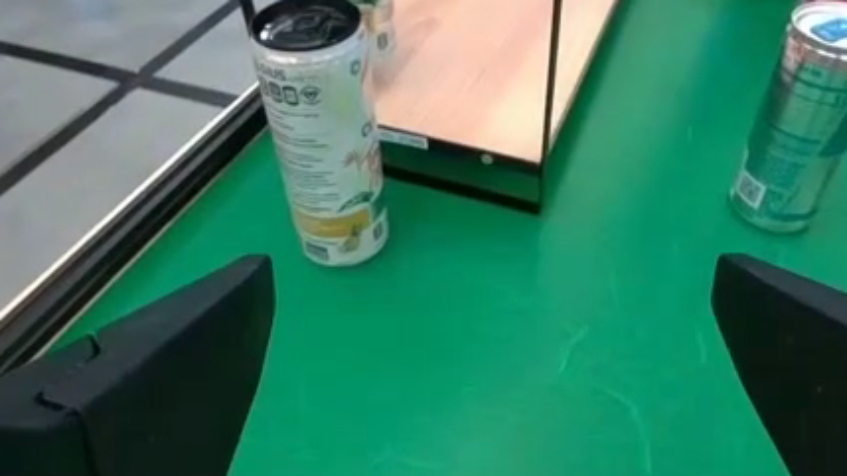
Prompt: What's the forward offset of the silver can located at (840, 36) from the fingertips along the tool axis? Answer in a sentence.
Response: The forward offset of the silver can located at (840, 36) from the gripper's fingertips along the gripper's pointing direction is 23.9 centimetres.

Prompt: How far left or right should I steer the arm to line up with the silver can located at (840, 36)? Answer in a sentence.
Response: For the fingers to line up with the silver can located at (840, 36), the hand should shift 19.9 centimetres right.

